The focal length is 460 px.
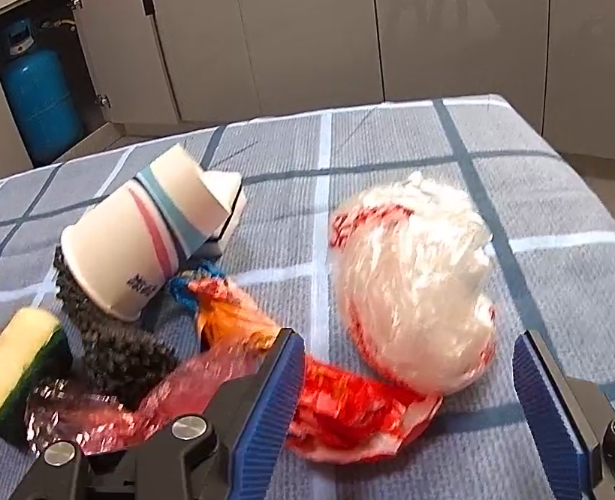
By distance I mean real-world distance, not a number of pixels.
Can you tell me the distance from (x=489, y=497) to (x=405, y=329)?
7.5 centimetres

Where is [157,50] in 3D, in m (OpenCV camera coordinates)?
(-0.554, -0.674, 1.463)

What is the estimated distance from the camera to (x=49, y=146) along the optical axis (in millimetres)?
1684

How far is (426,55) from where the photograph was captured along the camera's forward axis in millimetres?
1049

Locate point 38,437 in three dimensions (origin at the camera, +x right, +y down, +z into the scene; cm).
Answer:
(-12.8, 8.5, 17.6)

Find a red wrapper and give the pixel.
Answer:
(353, 411)

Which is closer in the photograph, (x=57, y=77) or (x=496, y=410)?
(x=496, y=410)

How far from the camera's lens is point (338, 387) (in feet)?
0.56

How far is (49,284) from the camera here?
30.8 cm

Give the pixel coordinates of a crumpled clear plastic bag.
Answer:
[420,287]

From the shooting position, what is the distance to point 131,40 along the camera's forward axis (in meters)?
1.49

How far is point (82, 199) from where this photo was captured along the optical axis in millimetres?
400

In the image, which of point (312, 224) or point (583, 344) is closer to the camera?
point (583, 344)

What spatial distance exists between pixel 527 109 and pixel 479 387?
101.9cm

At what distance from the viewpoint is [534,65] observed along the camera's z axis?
36.40 inches

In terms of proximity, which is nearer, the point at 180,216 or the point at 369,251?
the point at 369,251

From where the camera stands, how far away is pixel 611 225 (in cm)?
24.4

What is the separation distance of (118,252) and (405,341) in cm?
15.5

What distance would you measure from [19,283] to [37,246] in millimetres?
46
